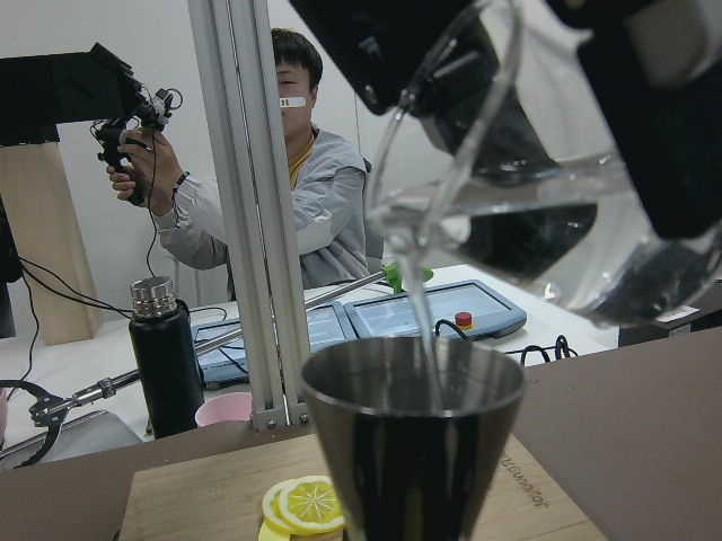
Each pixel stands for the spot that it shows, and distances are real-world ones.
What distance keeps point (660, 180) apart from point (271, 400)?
44.4 cm

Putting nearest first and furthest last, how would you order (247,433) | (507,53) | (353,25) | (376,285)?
(507,53)
(353,25)
(247,433)
(376,285)

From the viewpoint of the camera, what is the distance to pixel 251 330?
496 mm

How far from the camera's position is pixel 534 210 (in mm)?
183

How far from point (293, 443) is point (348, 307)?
1.812ft

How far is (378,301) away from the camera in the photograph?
105.4 cm

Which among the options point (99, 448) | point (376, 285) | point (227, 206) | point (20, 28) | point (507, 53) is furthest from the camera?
point (20, 28)

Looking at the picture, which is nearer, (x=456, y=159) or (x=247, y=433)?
(x=456, y=159)

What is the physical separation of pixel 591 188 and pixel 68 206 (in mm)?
1099

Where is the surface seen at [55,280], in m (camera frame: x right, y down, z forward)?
(-0.601, 0.013, 1.029)

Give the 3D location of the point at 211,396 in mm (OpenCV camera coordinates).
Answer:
(-232, 190, 812)

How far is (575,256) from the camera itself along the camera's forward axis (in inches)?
7.32

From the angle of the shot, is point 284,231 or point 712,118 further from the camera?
point 284,231

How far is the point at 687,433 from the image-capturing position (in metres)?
0.471

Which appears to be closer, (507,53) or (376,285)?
(507,53)

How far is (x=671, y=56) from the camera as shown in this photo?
0.420 feet

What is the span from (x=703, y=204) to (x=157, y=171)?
104.9 cm

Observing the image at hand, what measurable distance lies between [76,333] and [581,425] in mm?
974

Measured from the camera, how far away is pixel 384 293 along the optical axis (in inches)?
43.94

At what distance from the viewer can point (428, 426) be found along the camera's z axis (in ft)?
0.488

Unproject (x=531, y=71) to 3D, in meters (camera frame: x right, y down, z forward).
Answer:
(0.056, -0.067, 0.173)

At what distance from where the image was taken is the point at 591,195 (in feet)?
0.577

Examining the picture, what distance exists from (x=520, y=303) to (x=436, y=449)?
0.945 meters
